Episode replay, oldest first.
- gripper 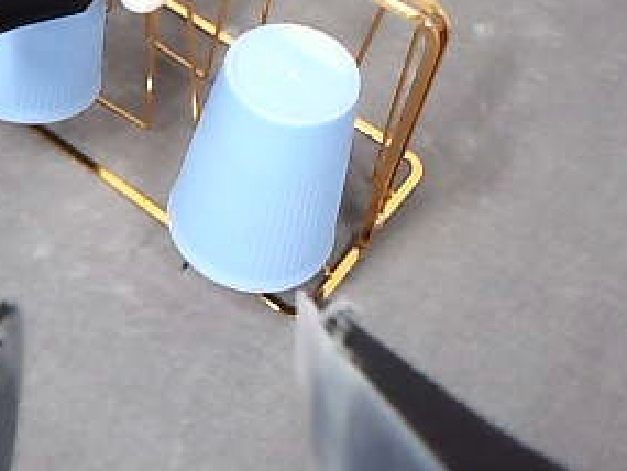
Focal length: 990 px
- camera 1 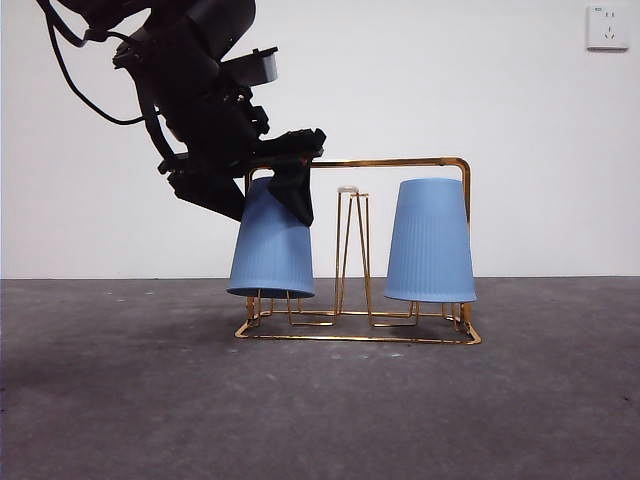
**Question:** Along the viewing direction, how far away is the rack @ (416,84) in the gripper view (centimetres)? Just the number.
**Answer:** 42.1

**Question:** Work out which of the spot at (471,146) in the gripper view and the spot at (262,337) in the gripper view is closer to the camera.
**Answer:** spot at (262,337) in the gripper view

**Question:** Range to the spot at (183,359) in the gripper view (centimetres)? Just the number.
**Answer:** 48.6

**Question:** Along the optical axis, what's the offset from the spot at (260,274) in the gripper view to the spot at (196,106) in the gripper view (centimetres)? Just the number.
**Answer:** 9.9

